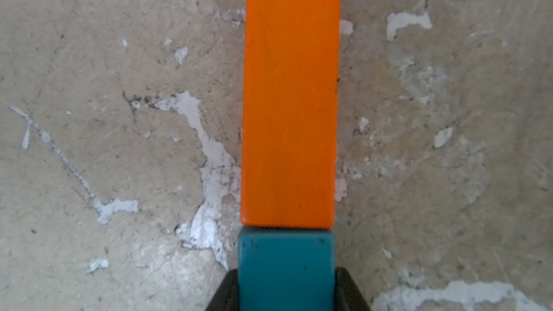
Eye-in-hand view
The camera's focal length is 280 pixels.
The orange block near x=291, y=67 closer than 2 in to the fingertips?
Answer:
No
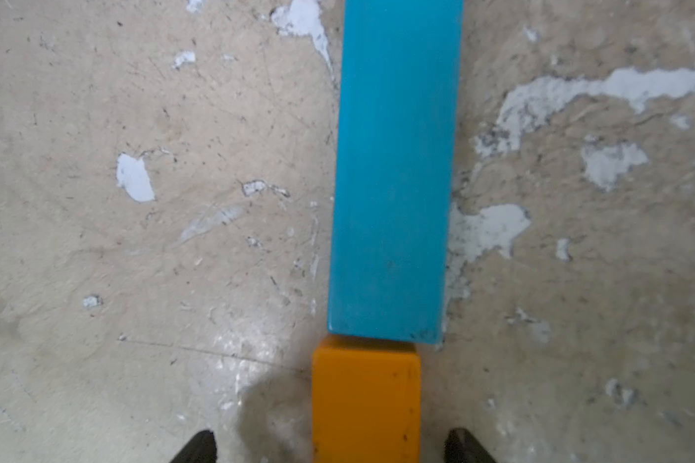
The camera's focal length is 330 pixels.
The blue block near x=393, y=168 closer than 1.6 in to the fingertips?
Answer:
No
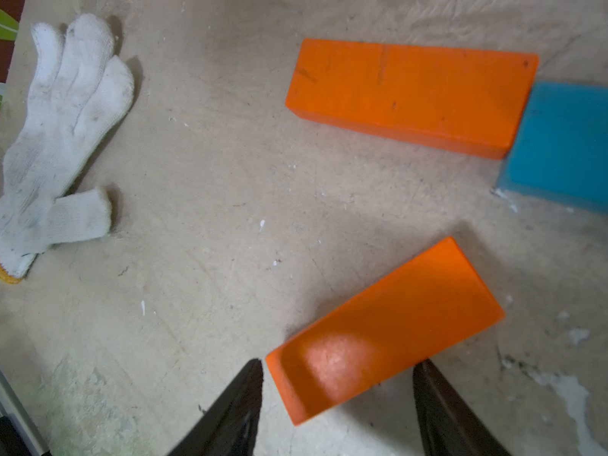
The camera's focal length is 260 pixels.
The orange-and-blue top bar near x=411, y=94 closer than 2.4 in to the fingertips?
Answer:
No
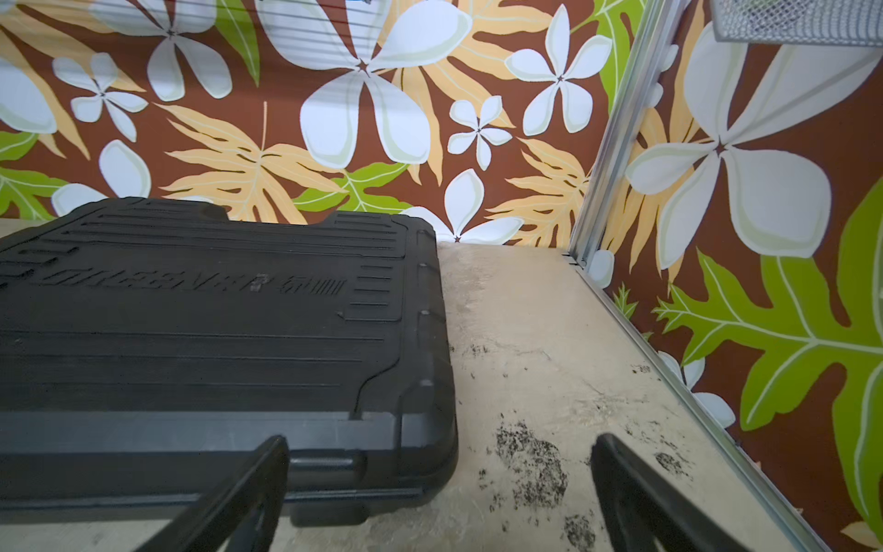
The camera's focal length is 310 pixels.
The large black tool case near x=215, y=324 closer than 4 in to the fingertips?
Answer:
No
